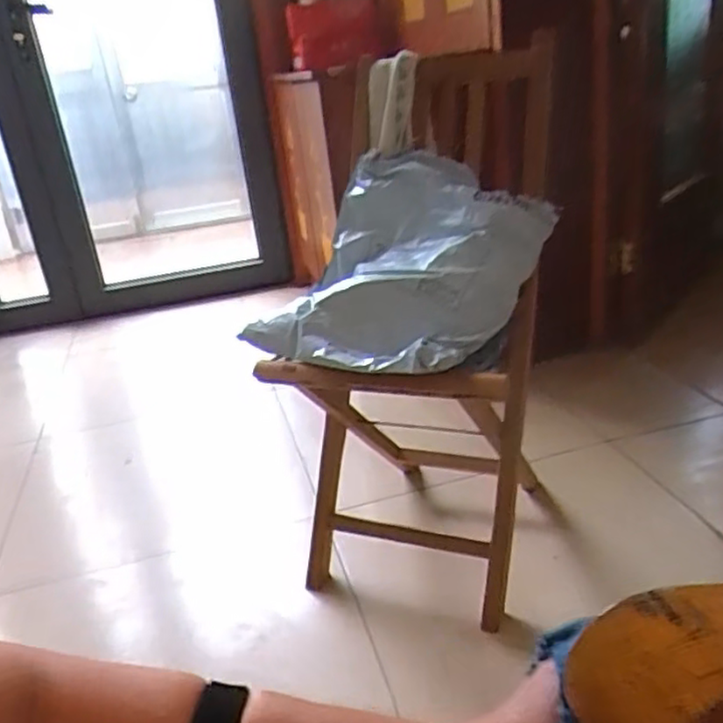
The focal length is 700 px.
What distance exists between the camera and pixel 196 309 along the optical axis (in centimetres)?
229.5

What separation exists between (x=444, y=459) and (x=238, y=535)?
1131mm

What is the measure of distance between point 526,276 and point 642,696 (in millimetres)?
730

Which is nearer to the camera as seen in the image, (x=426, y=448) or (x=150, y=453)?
(x=426, y=448)

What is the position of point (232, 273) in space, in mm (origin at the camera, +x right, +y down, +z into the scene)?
(-436, -297, 2365)

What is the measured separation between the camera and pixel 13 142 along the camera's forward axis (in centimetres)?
199.2

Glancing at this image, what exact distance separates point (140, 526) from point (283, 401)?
0.436 m

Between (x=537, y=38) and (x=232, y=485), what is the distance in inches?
62.60

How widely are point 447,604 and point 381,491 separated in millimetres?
373

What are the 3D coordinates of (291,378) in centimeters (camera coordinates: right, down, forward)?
(-9.5, 2.3, 94.2)

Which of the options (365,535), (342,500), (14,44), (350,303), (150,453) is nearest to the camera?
(350,303)

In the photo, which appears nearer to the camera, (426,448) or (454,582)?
(454,582)

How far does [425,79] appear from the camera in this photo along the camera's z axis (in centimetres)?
106.9

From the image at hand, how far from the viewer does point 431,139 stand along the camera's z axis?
115.4 centimetres

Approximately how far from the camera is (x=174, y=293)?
2.395 meters

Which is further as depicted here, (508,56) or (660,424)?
(660,424)

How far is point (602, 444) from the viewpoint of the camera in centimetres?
134.6

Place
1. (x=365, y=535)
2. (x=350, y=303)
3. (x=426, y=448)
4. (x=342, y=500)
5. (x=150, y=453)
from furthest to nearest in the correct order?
1. (x=150, y=453)
2. (x=342, y=500)
3. (x=426, y=448)
4. (x=365, y=535)
5. (x=350, y=303)

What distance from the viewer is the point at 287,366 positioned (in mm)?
944

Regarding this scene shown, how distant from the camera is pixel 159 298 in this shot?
235.3cm

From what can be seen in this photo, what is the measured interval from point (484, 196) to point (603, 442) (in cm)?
61.8

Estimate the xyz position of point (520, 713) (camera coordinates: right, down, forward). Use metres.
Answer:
(0.066, 0.147, 0.291)

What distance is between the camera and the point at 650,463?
51.52 inches
